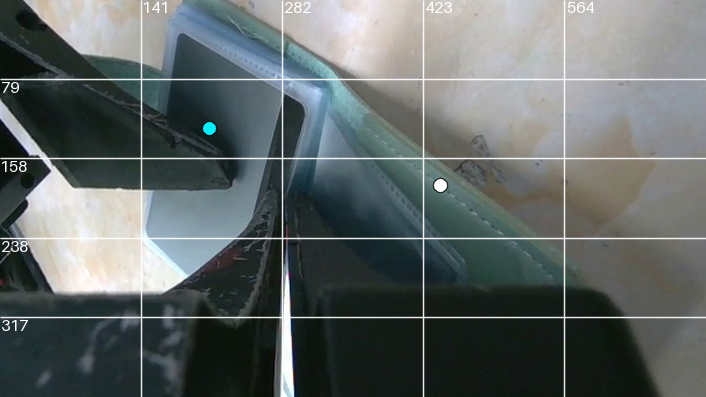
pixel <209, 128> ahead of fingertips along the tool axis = 2.6 cm
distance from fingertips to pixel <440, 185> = 4.9 cm
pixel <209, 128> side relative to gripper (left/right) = left
